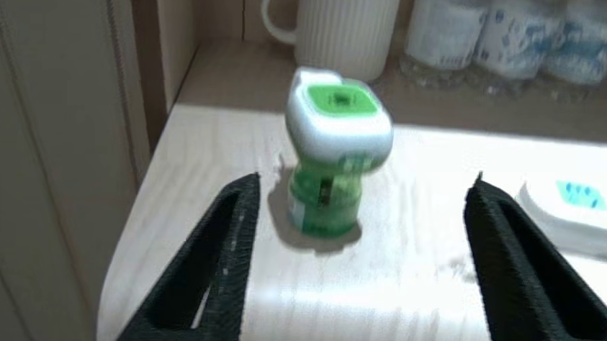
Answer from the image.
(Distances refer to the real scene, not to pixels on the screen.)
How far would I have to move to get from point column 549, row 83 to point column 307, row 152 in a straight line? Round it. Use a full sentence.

The direct distance between point column 549, row 83 and point column 307, row 152 works out to 37 cm.

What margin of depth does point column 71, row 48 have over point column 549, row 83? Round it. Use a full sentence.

The depth of point column 71, row 48 minus the depth of point column 549, row 83 comes out to 8 cm.

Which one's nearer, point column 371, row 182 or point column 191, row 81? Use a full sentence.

When point column 371, row 182 and point column 191, row 81 are compared by distance to the camera, the closer is point column 371, row 182.

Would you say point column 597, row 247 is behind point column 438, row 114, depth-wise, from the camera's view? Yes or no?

No.

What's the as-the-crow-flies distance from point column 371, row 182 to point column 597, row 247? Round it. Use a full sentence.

Taking depth into account, point column 371, row 182 and point column 597, row 247 are 16 cm apart.

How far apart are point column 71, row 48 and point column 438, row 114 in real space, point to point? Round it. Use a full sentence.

Point column 438, row 114 lies at a distance from point column 71, row 48 of about 43 cm.

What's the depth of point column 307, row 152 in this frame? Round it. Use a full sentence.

Point column 307, row 152 has a depth from the camera of 24 cm.

